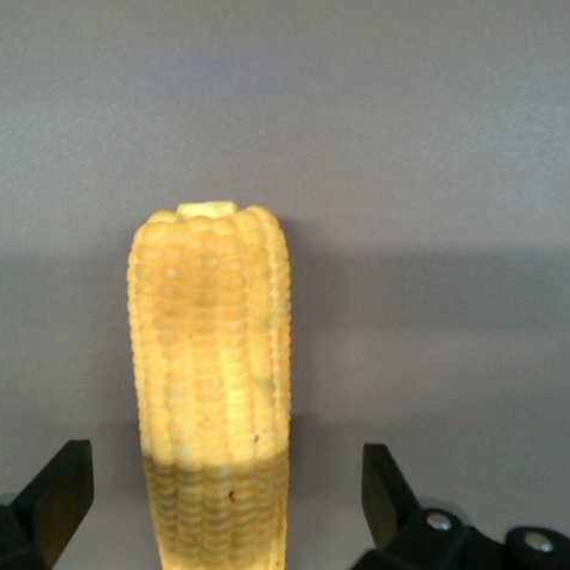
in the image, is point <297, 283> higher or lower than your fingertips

Higher.

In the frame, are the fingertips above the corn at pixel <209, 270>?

No.

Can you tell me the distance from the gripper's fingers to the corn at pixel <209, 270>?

3 inches.

